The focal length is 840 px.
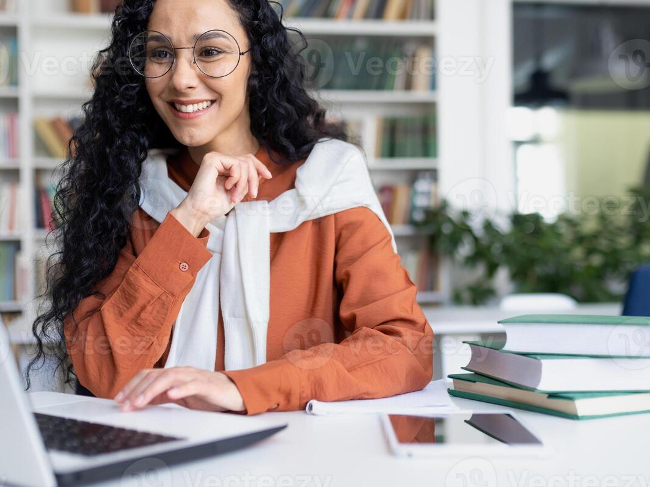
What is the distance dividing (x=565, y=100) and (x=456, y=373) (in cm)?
470

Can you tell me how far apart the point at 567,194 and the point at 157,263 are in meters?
4.77

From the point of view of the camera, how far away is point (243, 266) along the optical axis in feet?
4.77

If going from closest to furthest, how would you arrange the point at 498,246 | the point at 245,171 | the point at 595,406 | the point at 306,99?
the point at 595,406 < the point at 245,171 < the point at 306,99 < the point at 498,246

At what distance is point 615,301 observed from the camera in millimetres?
4173

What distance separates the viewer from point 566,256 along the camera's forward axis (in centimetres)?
400

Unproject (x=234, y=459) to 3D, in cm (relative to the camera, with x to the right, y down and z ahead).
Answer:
(-9, 21, 82)

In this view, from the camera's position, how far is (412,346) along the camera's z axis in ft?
4.09

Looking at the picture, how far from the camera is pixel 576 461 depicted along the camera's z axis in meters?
0.80

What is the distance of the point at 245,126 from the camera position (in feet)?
5.54

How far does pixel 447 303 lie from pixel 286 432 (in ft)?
11.7

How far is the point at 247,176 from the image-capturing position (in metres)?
1.37

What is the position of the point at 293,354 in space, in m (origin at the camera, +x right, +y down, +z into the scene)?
(-0.04, 0.15, 1.17)

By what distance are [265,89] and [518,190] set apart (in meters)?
3.86

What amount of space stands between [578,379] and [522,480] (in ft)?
1.01

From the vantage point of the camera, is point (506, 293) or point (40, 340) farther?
point (506, 293)

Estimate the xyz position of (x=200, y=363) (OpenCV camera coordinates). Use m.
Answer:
(-0.21, 0.21, 1.45)

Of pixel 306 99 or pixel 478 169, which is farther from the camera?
pixel 478 169

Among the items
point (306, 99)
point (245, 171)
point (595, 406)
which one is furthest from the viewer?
point (306, 99)

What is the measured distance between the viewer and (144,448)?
770mm

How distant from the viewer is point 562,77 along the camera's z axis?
5561 millimetres

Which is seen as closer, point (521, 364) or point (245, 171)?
point (521, 364)

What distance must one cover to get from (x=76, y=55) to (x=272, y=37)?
9.70 ft
